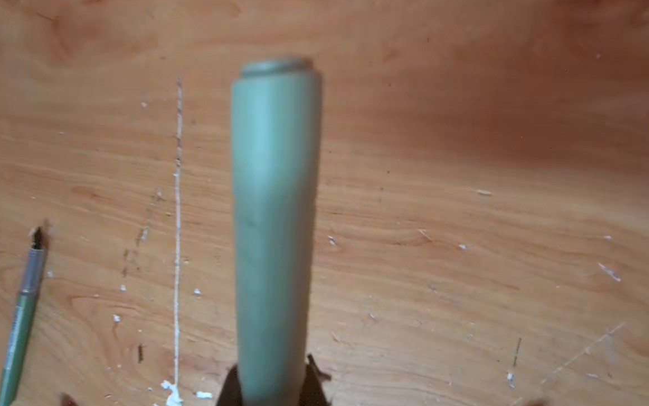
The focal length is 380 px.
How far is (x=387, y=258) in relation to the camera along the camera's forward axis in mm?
184

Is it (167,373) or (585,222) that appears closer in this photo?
(585,222)

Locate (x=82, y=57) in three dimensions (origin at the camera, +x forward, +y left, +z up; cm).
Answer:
(23.0, 16.7, 9.4)

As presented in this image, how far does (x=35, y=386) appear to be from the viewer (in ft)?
0.804

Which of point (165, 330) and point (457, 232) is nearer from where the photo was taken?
point (457, 232)

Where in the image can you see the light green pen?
(273, 253)

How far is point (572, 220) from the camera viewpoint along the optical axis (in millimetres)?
166

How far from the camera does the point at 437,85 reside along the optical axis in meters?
0.176

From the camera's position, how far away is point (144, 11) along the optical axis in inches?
8.52

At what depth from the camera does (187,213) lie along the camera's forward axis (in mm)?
211

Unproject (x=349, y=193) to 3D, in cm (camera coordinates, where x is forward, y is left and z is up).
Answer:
(18.8, -1.1, 0.5)

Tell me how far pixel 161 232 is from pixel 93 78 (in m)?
0.112

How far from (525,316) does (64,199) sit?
0.891 feet

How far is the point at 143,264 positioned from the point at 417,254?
0.157m

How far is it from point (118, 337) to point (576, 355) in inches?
9.23

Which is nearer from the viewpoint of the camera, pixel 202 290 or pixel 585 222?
pixel 585 222

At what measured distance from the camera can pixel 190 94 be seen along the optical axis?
20.9cm

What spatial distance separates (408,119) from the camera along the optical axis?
0.180 m
